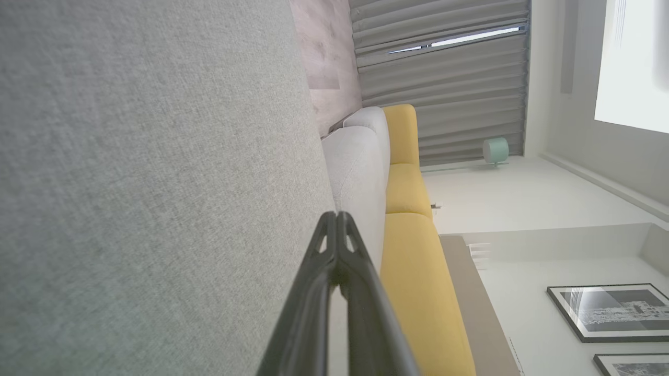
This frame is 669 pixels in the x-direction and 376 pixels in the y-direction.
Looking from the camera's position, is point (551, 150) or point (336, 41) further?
point (551, 150)

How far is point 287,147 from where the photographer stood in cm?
25.4

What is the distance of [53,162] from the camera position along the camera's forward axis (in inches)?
3.33

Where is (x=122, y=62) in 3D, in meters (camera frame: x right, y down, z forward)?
(-0.094, -0.061, 0.109)

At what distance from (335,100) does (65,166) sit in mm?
2123

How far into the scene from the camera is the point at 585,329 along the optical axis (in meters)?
1.348

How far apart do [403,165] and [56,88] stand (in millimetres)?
2820

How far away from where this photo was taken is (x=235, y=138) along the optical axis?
177 millimetres

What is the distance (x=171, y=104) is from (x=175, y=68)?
2.1 cm

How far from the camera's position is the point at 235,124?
17.9cm

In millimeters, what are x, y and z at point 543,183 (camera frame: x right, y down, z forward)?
(2137, -158, 2535)

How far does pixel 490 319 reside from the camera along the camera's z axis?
48.64 inches

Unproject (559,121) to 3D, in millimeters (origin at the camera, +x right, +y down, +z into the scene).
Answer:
(2699, -931, 2948)

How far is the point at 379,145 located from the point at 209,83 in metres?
1.526

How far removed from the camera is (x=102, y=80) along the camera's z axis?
0.101m

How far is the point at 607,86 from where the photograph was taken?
2236mm

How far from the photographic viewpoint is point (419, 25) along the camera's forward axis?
306.6cm

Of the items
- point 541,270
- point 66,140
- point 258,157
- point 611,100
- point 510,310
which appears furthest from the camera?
point 611,100

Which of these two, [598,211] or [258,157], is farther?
[598,211]

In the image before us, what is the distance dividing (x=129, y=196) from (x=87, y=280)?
3.6 cm

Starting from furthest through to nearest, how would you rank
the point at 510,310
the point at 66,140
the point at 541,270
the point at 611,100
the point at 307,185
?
the point at 611,100 > the point at 541,270 > the point at 510,310 > the point at 307,185 > the point at 66,140

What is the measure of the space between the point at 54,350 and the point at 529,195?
298.4cm

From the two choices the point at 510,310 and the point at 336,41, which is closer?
the point at 510,310
